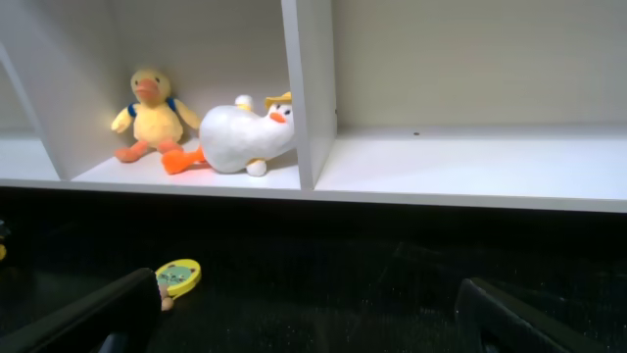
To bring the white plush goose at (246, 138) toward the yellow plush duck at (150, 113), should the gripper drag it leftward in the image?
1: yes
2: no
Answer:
1
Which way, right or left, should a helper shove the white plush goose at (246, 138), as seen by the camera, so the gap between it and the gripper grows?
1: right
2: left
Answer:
2
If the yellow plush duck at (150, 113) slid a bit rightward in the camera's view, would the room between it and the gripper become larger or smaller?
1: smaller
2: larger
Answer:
1
